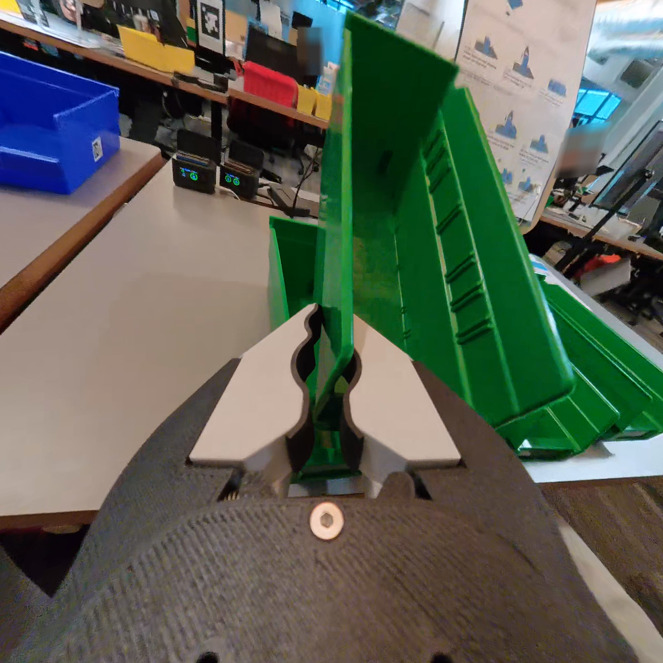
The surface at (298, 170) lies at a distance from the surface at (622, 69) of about 623.4 cm.
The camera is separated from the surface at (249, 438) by 6.9 cm.
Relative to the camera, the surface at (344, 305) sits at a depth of 10.3 cm.
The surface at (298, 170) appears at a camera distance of 325.8 cm.
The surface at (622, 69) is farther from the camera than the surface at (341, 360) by 471.1 cm.
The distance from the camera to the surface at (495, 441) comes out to 6.8 cm.
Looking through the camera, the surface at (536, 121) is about 54.0 cm away.
